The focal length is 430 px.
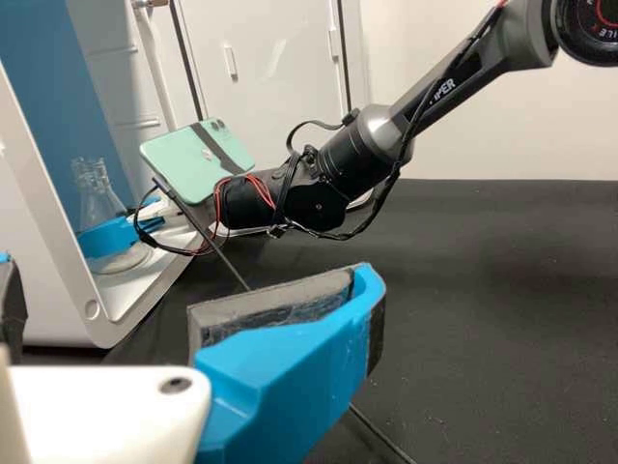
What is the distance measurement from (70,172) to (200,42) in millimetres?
221

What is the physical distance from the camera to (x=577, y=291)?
0.427 metres

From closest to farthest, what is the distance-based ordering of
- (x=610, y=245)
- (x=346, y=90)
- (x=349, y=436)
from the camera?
(x=349, y=436) → (x=610, y=245) → (x=346, y=90)

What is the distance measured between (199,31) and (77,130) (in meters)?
0.188

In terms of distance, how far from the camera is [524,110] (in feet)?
2.123

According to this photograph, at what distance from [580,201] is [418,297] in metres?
0.308

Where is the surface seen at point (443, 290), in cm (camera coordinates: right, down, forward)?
(14.5, 6.0, 45.8)

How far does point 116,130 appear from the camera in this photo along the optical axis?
1.847ft

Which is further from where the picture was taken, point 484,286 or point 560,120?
point 560,120

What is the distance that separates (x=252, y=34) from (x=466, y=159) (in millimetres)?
389

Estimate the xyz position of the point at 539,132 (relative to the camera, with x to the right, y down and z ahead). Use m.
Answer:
(0.347, -0.150, 0.652)

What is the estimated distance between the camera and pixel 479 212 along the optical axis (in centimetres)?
60.6

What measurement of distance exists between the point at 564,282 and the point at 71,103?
57.6 centimetres

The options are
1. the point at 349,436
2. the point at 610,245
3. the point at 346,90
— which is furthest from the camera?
the point at 346,90

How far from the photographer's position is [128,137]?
56.5 cm

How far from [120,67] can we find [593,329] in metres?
0.571

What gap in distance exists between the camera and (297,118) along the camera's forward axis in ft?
1.979

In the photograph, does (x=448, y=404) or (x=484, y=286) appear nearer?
(x=448, y=404)

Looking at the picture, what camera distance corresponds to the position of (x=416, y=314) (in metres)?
0.429

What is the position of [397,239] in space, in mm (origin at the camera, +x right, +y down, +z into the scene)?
(120, 7, 570)

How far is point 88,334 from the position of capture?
1.344 ft

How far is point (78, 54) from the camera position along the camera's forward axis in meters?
0.520

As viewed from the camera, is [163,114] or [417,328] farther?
[163,114]
